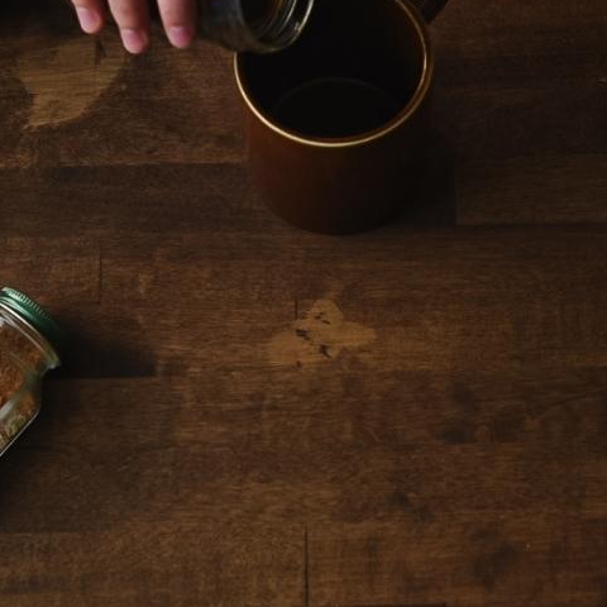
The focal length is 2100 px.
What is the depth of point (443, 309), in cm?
90.0
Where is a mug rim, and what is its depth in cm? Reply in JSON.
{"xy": [377, 129], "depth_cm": 83.6}
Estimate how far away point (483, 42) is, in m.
0.945
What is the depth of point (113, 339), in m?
0.899
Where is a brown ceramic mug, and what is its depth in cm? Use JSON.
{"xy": [349, 98], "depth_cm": 90.7}
